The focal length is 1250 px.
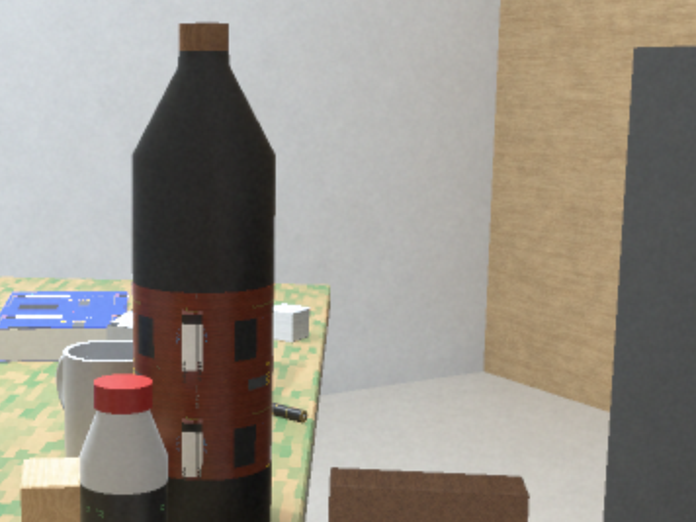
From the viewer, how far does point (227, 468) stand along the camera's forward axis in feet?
2.461

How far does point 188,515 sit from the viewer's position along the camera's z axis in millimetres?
750

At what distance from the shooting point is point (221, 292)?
731 mm

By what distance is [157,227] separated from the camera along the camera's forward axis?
2.391ft

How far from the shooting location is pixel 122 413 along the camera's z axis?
0.613 metres

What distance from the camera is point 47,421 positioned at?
98.9cm

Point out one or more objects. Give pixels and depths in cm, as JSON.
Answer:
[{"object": "bottle", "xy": [208, 292], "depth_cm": 72.9}, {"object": "cube", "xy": [51, 513], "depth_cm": 69.6}, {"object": "book", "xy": [53, 323], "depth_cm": 119.7}]

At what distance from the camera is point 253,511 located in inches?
30.20
